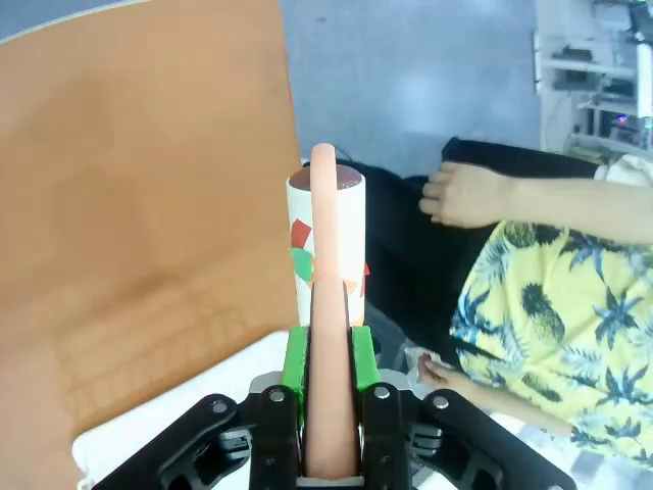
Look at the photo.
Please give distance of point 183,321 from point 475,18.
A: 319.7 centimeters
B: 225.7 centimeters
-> B
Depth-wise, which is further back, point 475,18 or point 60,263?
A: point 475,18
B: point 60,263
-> A
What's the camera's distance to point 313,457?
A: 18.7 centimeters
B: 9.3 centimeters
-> B
